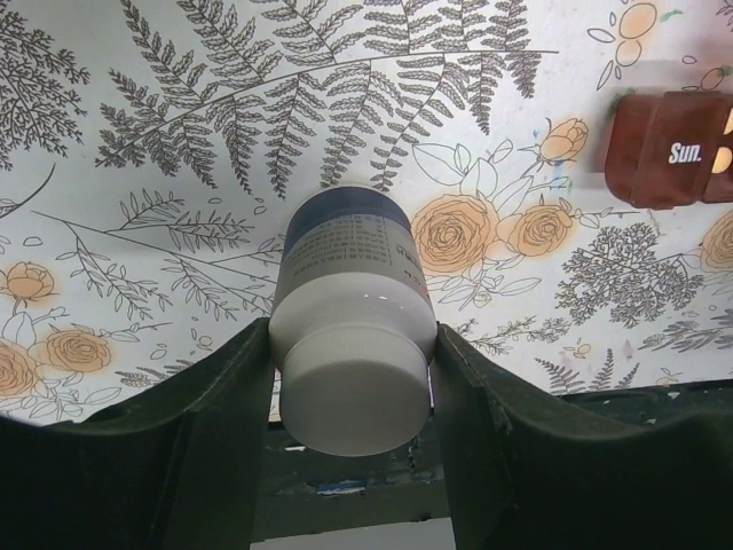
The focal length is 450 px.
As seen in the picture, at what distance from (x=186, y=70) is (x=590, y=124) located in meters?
0.15

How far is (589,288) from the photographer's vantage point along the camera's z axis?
0.22m

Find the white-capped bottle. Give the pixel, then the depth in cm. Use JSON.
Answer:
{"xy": [353, 332], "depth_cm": 11.5}

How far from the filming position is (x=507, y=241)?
0.649 ft

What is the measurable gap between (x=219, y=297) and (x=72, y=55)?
0.329 feet

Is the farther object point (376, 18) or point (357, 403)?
point (376, 18)

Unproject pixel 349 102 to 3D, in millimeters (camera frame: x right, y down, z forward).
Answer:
(-3, -61, 155)

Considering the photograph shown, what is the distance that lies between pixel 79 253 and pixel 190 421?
134 mm

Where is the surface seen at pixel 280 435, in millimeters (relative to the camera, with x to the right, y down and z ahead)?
(-45, 91, 261)

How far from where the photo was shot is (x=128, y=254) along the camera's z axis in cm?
17.8

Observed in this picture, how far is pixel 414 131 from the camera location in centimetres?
16.4

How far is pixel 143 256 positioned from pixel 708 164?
21.6cm

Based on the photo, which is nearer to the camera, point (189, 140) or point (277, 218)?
point (189, 140)

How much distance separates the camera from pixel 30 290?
181mm

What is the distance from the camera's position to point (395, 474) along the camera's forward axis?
29.7 cm

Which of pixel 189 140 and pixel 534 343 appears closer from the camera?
pixel 189 140

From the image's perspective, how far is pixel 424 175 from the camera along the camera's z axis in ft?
0.57

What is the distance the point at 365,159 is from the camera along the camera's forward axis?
168mm
